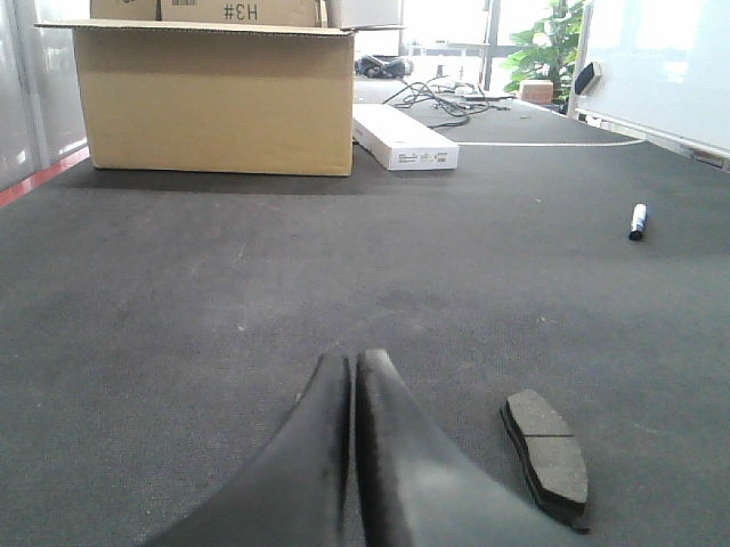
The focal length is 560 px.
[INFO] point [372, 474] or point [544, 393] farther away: point [544, 393]
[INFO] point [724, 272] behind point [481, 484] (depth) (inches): 23.1
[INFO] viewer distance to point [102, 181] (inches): 36.8
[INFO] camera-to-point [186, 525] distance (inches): 2.4
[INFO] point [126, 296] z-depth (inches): 21.9
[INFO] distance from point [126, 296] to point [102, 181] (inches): 17.8
